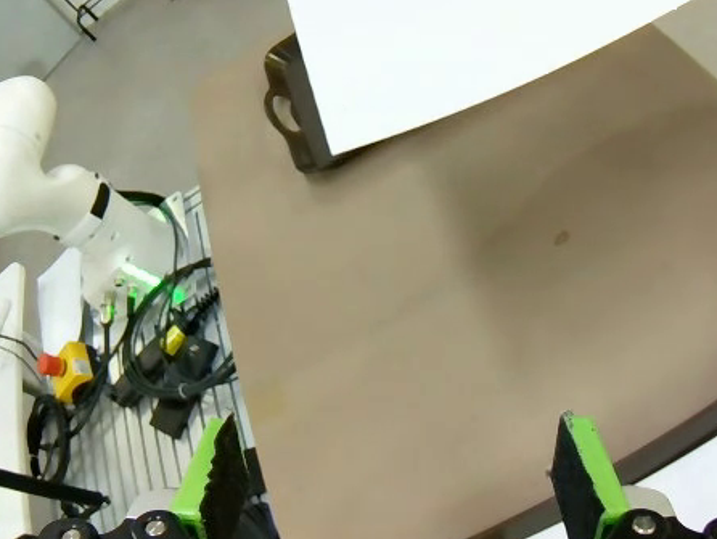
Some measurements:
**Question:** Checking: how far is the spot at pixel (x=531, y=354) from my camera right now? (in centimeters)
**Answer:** 47.5

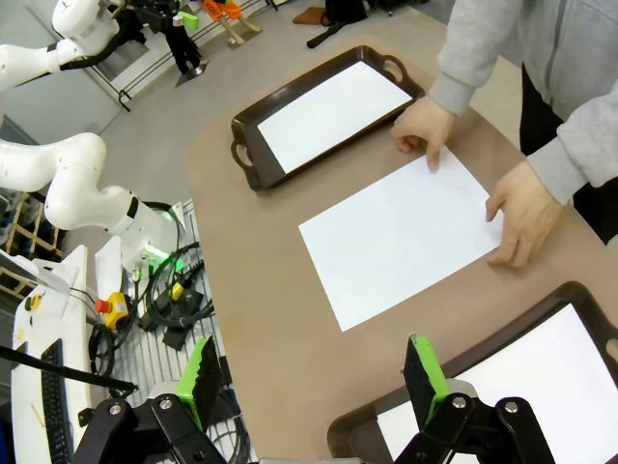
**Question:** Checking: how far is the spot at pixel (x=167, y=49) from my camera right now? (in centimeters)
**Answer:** 351.4

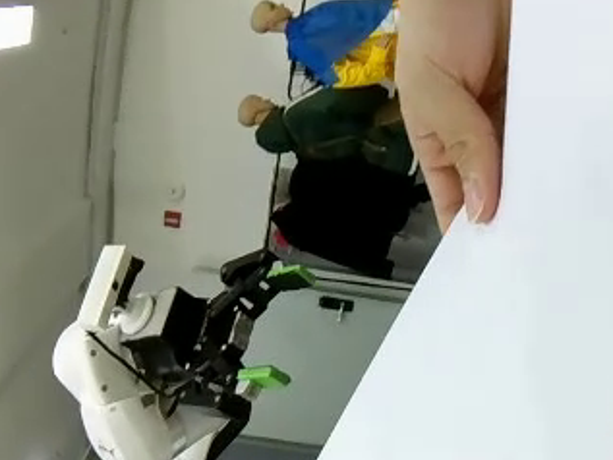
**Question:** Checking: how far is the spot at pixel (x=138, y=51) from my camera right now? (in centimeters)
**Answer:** 432.8

